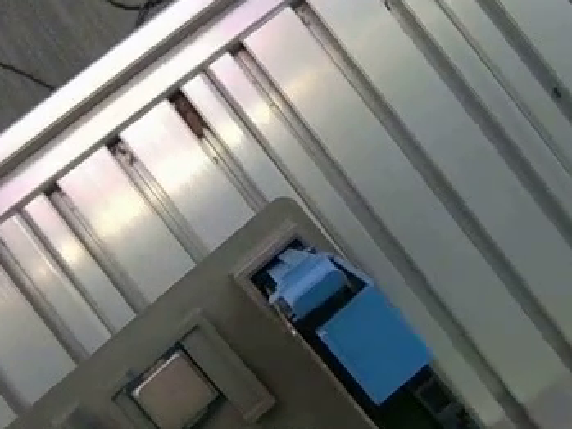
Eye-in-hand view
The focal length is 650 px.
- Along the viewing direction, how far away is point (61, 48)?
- 115.3 cm
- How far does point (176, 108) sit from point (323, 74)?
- 7.9 cm
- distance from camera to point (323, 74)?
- 34.0 cm
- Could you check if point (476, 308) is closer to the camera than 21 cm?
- no
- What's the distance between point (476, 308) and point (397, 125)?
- 10.3 cm
